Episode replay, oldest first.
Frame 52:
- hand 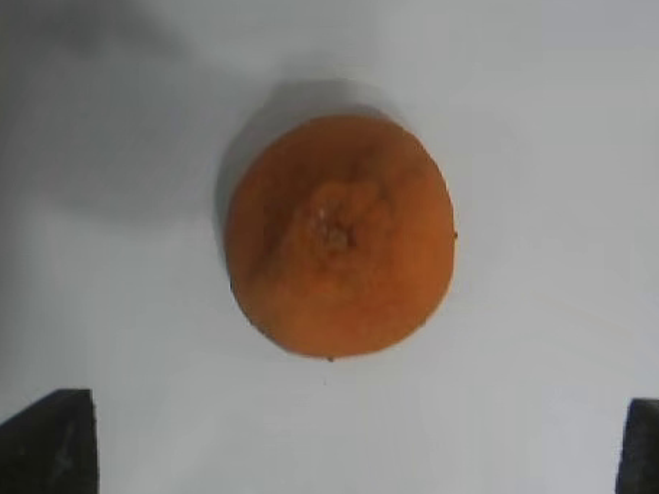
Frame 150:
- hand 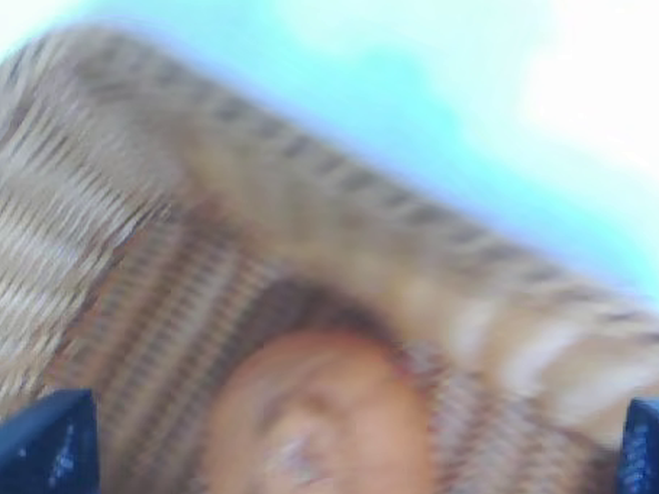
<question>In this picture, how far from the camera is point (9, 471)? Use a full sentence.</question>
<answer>The z-distance from the camera to point (9, 471) is 9.4 cm.</answer>
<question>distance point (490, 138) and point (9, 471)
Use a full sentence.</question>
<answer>The 3D distance between point (490, 138) and point (9, 471) comes to 25.5 cm.</answer>
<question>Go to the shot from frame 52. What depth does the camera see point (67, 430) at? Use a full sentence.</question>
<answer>From where the picture was taken, point (67, 430) is about 10.9 cm away.</answer>
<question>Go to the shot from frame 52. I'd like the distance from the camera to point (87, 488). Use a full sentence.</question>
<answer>Measured from the camera, point (87, 488) is 11.8 cm away.</answer>
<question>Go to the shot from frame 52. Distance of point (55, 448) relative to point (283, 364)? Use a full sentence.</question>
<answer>Point (55, 448) lies at a distance from point (283, 364) of about 13.3 cm.</answer>
